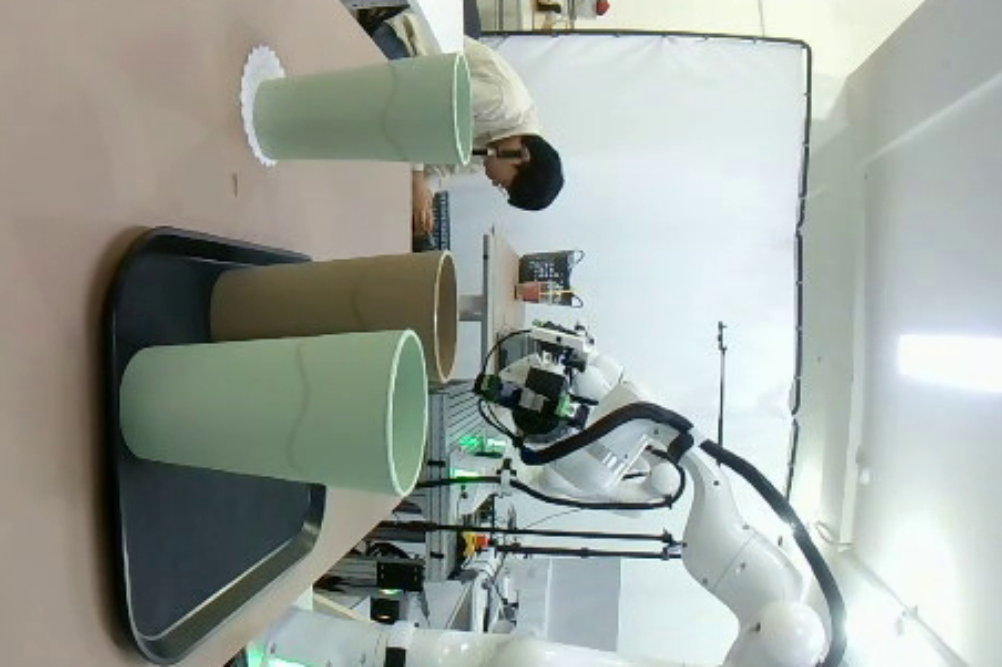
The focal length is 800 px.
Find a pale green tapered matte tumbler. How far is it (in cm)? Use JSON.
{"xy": [326, 411], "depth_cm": 37.1}
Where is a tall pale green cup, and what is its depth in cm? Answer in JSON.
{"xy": [386, 111], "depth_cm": 53.5}
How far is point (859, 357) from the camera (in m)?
3.546
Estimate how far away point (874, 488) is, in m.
3.401
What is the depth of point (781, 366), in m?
3.222
